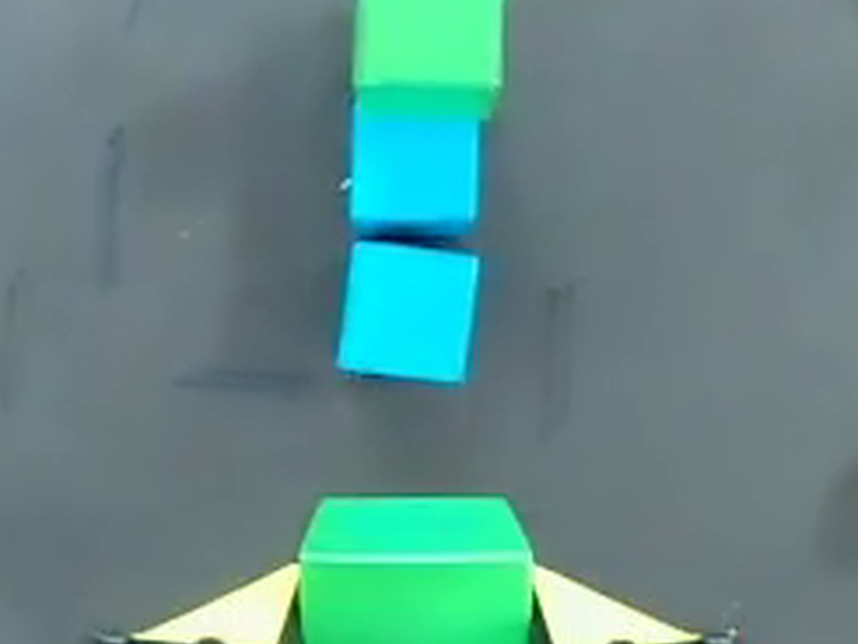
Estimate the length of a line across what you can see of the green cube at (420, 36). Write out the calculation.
True size ≈ 3.1 cm
Edge pixels: (355, 36), (502, 36)
Apparent size = 502 − 355 = 147 px
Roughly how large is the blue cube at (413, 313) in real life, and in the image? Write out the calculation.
True size ≈ 3.1 cm
Edge pixels: (344, 305), (473, 320)
Apparent size = √((473 − 344)² + (320 − 305)²) = 130 px
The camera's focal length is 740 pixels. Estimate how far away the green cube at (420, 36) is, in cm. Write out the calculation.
Depth = focal length × true size ÷ apparent size = 740 × 3.1 ÷ 147 = 15.6 cm
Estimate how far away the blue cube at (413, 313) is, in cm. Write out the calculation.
Depth = focal length × true size ÷ apparent size = 740 × 3.1 ÷ 130 = 17.6 cm
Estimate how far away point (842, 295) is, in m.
0.20
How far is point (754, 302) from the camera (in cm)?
20.4
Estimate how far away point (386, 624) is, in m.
0.09
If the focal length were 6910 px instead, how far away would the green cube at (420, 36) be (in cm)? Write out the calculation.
Depth = focal length × true size ÷ apparent size = 6910 × 3.1 ÷ 147 = 145.7 cm
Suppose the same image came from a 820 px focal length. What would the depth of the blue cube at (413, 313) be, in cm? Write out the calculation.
Depth = focal length × true size ÷ apparent size = 820 × 3.1 ÷ 130 = 19.6 cm
